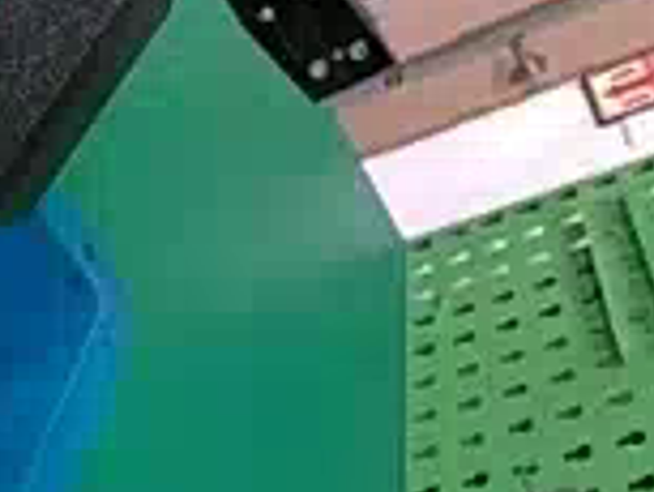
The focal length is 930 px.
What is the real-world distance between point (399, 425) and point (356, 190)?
1.063 feet

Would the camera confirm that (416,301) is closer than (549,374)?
No

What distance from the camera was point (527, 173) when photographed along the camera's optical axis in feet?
4.689

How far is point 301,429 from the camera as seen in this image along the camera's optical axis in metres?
0.761

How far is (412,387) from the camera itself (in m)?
1.033

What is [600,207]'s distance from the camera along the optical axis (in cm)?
112.0

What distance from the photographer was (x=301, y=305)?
0.859 m

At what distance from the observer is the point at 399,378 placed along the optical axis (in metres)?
1.034

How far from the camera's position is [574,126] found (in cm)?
148.2

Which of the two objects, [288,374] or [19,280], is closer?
[19,280]

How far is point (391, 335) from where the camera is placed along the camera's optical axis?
41.64 inches

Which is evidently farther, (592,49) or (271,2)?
(592,49)

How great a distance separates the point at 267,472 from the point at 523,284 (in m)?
0.488

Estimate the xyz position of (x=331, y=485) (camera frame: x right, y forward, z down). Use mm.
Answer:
(4, 774, 192)

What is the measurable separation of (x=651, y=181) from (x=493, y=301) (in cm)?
24.9

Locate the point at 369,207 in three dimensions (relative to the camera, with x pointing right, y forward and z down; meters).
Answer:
(0.055, 1.193, -0.052)

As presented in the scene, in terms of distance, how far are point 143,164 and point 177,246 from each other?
0.066 meters
